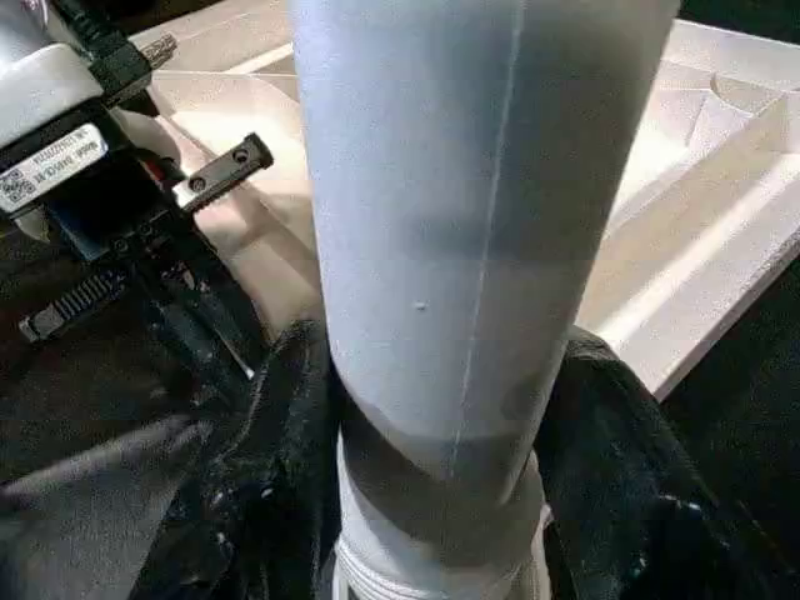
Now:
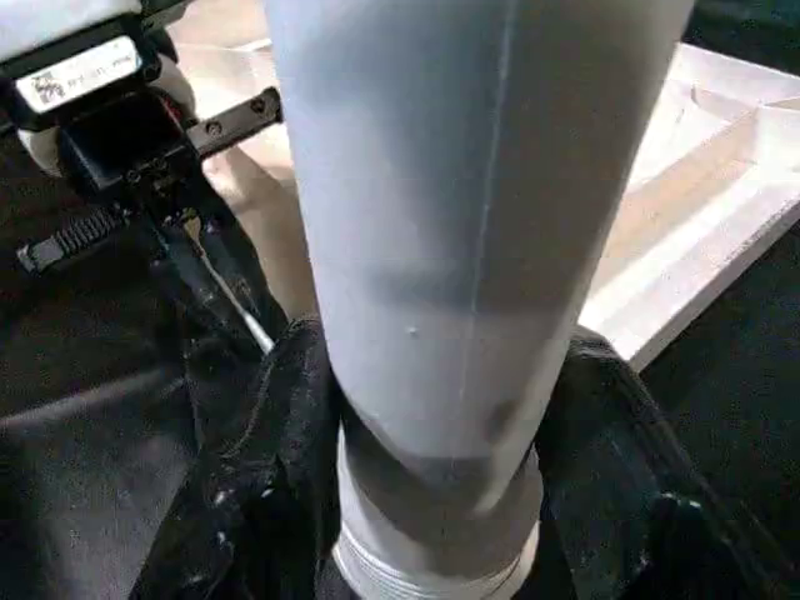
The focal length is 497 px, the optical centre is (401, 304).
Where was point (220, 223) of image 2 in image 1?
[212, 281]
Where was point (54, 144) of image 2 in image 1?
[41, 217]
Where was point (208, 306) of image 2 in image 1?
[207, 366]
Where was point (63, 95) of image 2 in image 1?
[32, 191]
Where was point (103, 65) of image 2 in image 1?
[69, 155]
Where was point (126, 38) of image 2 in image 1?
[90, 125]
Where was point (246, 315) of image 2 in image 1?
[247, 369]
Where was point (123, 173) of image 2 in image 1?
[111, 243]
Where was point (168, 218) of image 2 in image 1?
[164, 273]
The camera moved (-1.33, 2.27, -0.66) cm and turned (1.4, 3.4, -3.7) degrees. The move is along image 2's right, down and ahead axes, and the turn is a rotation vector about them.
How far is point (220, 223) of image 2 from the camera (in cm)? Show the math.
Same point in image 1: (212, 281)
Lens distortion: small
Without the rotation = (212, 281) rotated by (-1.4, -3.4, 3.7) degrees = (179, 279)
Shift in y = 279 − 223 = 56 px
Pixels from centre = 279 − 304 = -25 px
Depth = (focal length × move down − pixels from centre × move ahead) ÷ shift = (497 × 2.27 − (-25) × (-0.66)) ÷ 56 = (1128.19 − 16.5) ÷ 56 = 1111.69 ÷ 56 = 19.9 cm
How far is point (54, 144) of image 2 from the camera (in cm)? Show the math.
Same point in image 1: (41, 217)
Lens distortion: small
Without the rotation = (41, 217) rotated by (-1.4, -3.4, 3.7) degrees = (2, 201)
Shift in y = 201 − 144 = 57 px
Pixels from centre = 201 − 304 = -103 px
Depth = (focal length × move down − pixels from centre × move ahead) ÷ shift = (497 × 2.27 − (-103) × (-0.66)) ÷ 57 = (1128.19 − 67.98) ÷ 57 = 1060.21 ÷ 57 = 18.6 cm
